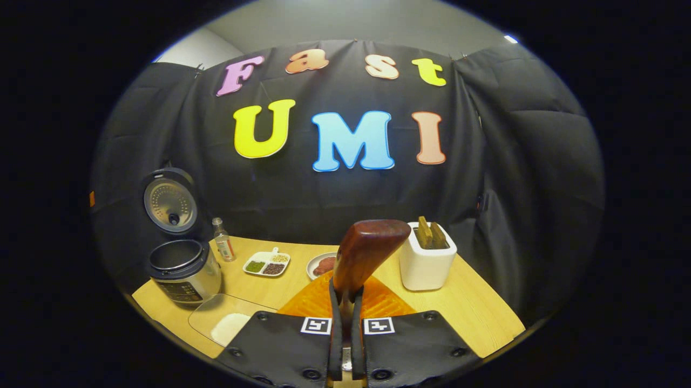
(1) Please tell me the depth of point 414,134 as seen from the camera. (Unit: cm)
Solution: 72.8 cm
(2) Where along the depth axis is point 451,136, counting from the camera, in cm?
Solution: 71.9 cm
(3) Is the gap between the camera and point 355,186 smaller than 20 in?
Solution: nope
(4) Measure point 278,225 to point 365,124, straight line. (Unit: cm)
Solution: 68.1 cm
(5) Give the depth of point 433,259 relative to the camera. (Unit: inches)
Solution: 13.8 in
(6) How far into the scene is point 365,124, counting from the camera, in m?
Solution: 0.720 m
